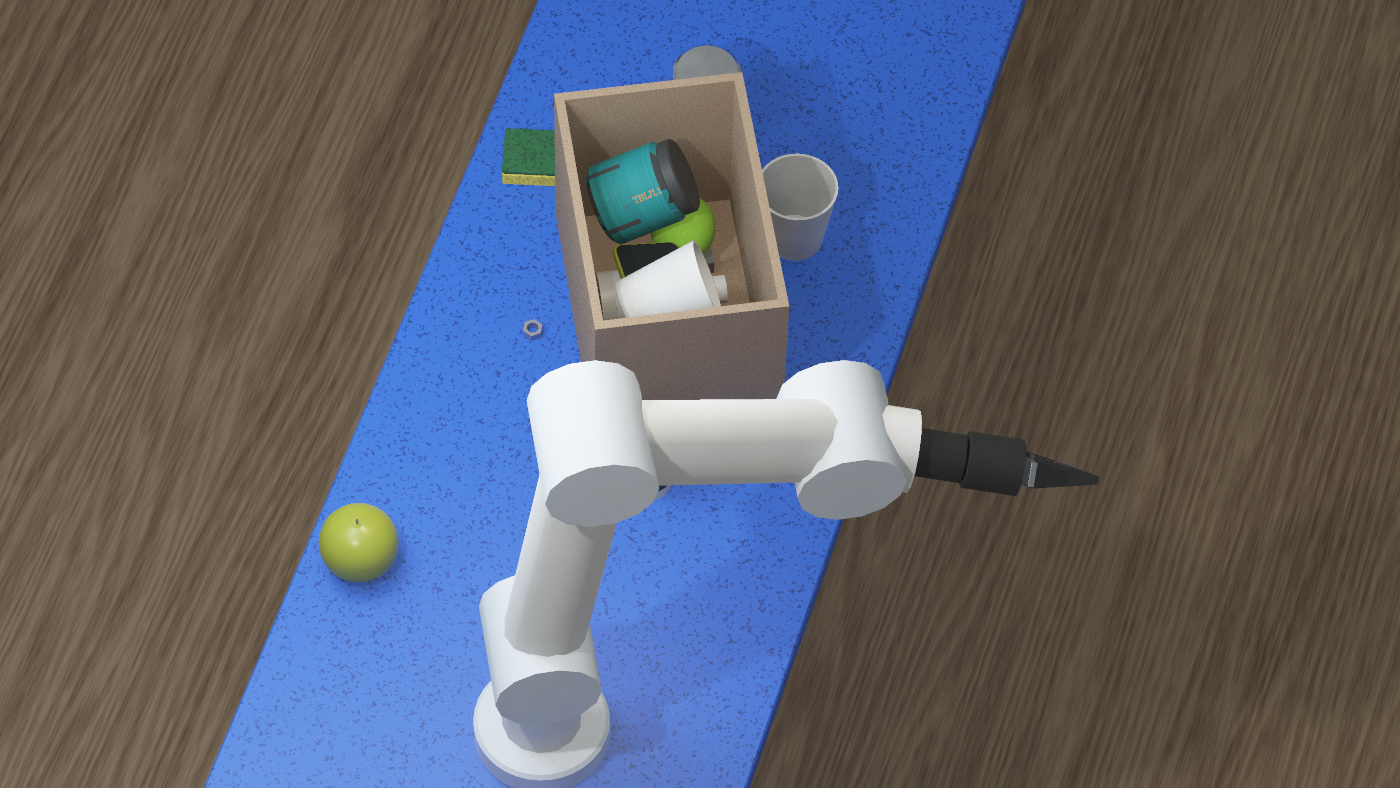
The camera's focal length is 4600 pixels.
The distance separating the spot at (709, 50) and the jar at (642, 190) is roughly 0.24 m.
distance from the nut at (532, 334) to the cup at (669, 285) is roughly 0.22 m
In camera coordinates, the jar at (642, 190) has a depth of 4.83 m.
